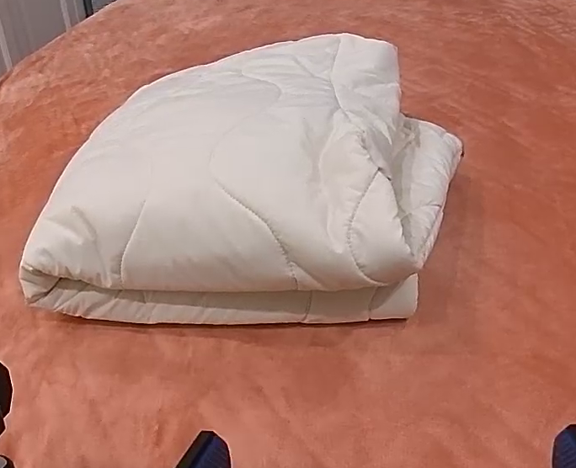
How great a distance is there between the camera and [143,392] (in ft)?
0.939

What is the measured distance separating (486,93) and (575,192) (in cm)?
20.9

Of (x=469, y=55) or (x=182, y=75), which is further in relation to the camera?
(x=469, y=55)

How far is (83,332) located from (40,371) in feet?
0.133

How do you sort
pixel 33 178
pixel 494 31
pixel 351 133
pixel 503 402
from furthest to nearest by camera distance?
pixel 494 31
pixel 33 178
pixel 351 133
pixel 503 402

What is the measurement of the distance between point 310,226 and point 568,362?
0.172 metres

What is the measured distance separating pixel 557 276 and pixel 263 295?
0.655 ft

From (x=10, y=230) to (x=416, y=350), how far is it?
376 millimetres

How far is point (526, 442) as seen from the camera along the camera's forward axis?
9.12 inches

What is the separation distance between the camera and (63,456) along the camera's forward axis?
0.846 ft

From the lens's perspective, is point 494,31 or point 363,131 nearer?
point 363,131

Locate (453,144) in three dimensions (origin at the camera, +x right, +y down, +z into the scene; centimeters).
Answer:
(12.1, -6.9, 36.8)

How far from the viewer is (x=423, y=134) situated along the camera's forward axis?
0.364m

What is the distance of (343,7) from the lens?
0.870 metres

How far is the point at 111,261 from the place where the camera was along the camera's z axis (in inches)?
11.48

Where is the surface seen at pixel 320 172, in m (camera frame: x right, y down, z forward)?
(0.017, -0.033, 0.278)

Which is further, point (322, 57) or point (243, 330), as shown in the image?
point (322, 57)

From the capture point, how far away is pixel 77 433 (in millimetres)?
269

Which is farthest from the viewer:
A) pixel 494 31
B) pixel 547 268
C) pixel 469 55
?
pixel 494 31

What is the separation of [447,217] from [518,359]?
0.456ft

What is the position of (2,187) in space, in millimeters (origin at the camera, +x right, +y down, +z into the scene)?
(-313, -58, 503)

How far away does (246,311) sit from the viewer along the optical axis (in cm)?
30.2

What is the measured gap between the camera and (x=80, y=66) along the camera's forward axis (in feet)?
2.535
